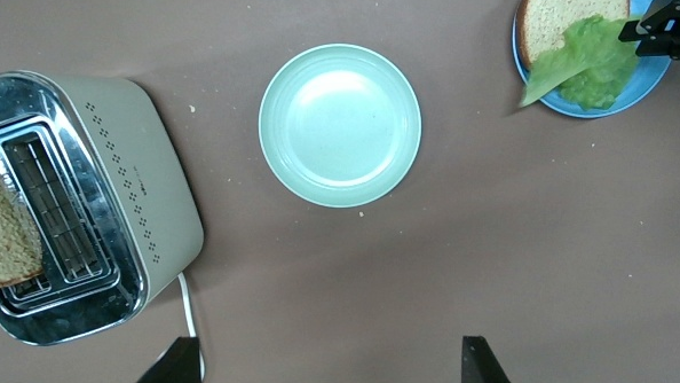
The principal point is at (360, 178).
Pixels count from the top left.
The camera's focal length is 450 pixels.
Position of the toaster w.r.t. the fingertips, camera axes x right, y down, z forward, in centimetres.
(-23.4, -8.2, 22.4)
